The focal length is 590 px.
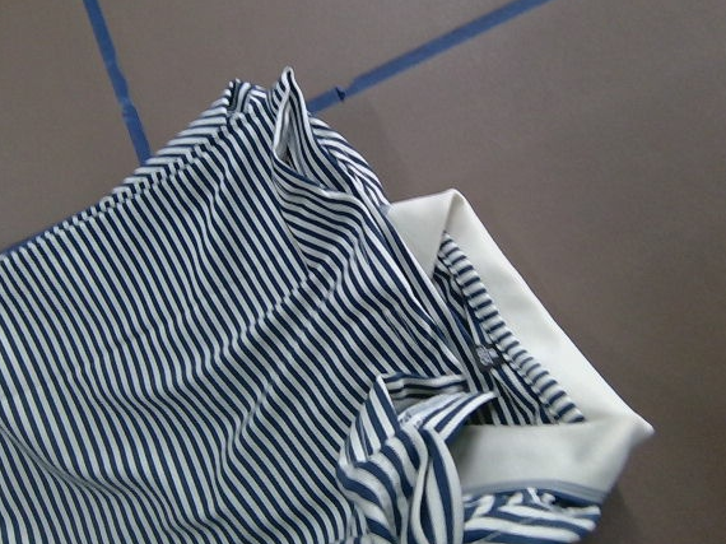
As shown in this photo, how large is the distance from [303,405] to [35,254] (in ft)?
0.609

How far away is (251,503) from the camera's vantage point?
0.300 metres

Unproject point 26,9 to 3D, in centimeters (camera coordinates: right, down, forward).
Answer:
(-23.5, -18.3, 40.8)

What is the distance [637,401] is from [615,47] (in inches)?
7.54

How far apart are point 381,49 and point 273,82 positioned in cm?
6.9

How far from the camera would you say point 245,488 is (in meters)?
0.302

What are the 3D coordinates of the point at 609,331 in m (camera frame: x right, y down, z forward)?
(0.124, 0.030, 0.297)

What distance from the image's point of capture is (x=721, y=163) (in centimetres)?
30.4

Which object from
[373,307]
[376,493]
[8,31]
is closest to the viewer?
[376,493]

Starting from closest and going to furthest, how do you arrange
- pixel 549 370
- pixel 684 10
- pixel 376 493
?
pixel 376 493
pixel 549 370
pixel 684 10

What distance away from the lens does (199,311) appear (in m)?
0.330

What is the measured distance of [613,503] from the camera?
0.281m

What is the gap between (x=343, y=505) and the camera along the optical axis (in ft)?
0.957

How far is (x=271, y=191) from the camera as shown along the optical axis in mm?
333

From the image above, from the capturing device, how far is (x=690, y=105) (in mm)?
313

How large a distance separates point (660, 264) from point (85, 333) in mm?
315

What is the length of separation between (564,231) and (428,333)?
0.092 m

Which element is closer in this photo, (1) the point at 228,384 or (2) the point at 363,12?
(1) the point at 228,384

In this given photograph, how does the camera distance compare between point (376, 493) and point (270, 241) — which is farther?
point (270, 241)

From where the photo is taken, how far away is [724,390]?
0.283 metres

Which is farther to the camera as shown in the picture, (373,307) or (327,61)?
(327,61)

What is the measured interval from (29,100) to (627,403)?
0.407 m

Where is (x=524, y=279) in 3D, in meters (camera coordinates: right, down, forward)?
(0.085, 0.004, 0.310)
